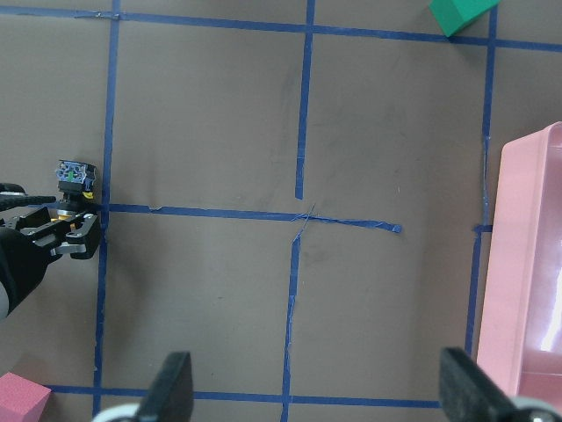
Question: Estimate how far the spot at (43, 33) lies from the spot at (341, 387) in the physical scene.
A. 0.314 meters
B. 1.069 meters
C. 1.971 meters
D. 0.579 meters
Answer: D

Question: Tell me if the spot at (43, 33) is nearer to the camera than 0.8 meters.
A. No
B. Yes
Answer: B

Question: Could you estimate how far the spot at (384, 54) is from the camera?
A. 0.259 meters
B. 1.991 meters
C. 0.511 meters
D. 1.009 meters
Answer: C

